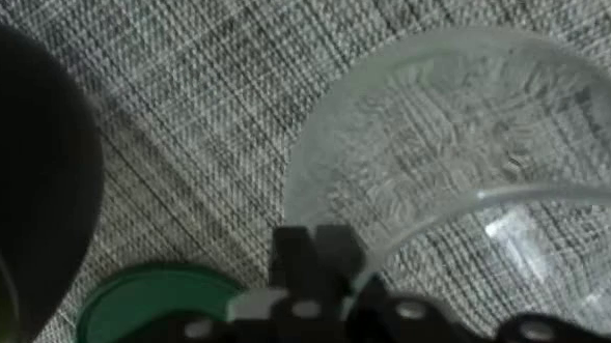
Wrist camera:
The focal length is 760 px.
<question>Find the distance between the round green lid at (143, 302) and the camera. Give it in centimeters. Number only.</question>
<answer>31.6</answer>
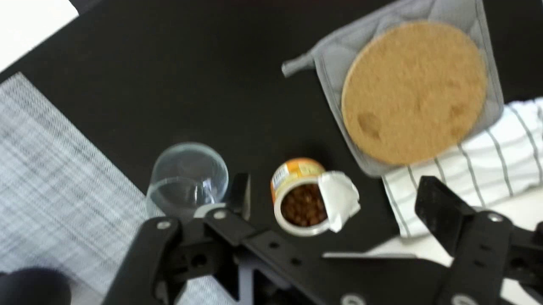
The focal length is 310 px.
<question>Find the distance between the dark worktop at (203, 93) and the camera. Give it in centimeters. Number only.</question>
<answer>38.2</answer>
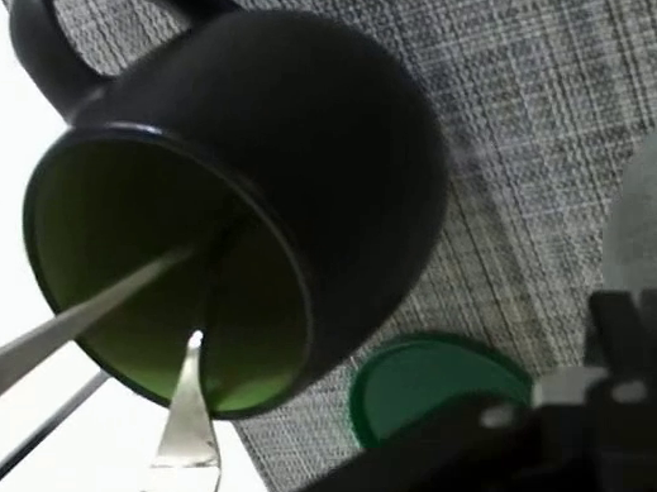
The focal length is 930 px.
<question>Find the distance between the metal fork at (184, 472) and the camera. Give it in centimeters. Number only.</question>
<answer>25.4</answer>
